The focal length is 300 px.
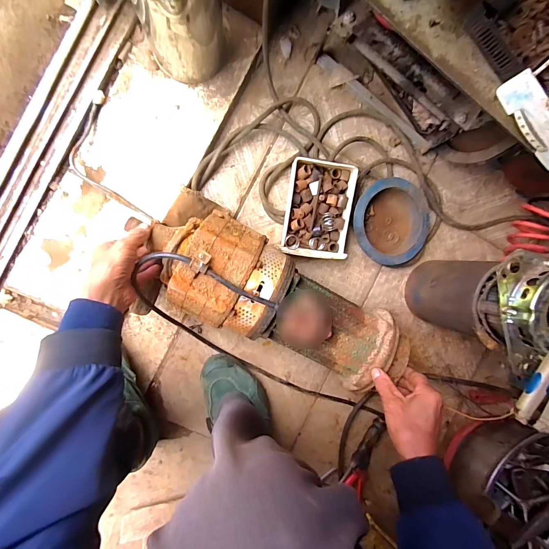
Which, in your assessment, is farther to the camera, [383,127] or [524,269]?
[383,127]

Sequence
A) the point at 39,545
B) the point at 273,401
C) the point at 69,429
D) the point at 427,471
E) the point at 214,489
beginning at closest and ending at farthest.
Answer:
the point at 214,489
the point at 39,545
the point at 69,429
the point at 427,471
the point at 273,401

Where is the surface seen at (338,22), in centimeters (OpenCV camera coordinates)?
(9.5, -37.5, 45.1)

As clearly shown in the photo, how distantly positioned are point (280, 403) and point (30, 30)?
30.54 inches

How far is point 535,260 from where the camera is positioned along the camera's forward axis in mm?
394

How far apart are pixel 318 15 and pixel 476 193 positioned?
0.47 metres

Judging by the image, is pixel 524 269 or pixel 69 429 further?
pixel 524 269

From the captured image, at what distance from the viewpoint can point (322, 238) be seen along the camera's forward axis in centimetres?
56.2

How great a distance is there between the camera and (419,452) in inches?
14.18

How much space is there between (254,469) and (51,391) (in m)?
0.22

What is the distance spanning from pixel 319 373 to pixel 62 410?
1.458 ft

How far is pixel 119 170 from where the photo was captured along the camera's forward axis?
52.9cm

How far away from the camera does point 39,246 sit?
51.0 centimetres

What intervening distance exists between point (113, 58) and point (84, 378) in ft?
1.69

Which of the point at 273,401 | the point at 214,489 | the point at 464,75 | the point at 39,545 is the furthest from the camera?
the point at 273,401

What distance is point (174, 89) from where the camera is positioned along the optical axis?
1.743 ft

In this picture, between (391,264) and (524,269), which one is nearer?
(524,269)

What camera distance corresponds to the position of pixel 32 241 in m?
0.51

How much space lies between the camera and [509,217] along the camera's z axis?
633mm

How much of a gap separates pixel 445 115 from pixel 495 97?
104 mm

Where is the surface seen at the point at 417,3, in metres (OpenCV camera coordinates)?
(0.174, -0.330, 0.368)

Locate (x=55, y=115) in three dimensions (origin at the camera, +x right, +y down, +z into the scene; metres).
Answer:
(-0.361, -0.262, 0.500)

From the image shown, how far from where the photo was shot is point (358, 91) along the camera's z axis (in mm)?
579
